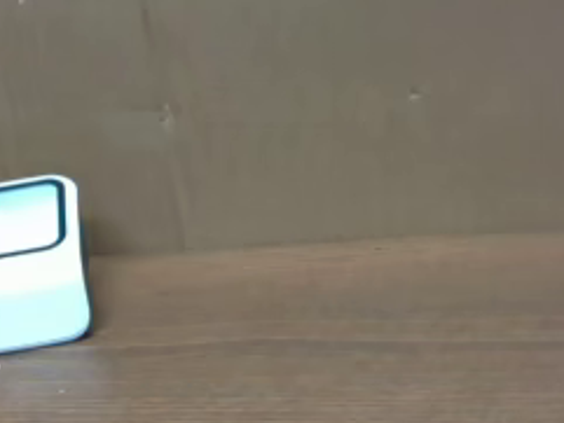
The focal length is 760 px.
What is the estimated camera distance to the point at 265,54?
616 mm

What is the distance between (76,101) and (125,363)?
0.252 meters

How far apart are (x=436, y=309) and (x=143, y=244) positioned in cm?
28.1

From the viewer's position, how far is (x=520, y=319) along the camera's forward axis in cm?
51.2

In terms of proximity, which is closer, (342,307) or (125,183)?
(342,307)

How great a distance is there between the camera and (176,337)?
1.742ft

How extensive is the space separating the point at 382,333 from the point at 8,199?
0.997ft

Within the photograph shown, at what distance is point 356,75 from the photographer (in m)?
0.616

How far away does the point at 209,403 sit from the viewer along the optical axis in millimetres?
452

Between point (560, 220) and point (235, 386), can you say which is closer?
point (235, 386)

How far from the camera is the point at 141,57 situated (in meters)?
0.626

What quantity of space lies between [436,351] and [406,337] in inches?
0.99

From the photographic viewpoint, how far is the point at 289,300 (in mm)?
570

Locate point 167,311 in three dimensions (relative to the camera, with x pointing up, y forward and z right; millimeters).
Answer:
(-77, 571, -88)

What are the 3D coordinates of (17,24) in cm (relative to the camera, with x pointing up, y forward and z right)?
(15.5, 62.5, -22.0)

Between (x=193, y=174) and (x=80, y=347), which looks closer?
(x=80, y=347)

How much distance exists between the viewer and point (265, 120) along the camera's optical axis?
0.637 metres

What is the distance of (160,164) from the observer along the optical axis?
0.659 meters

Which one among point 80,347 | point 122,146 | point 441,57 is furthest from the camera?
point 122,146

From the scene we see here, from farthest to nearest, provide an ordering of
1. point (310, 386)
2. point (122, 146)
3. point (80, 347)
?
point (122, 146) → point (80, 347) → point (310, 386)

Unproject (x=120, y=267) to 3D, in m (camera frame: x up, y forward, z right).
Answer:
(-0.050, 0.658, -0.143)

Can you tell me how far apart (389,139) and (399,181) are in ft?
0.122

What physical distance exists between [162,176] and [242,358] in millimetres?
222
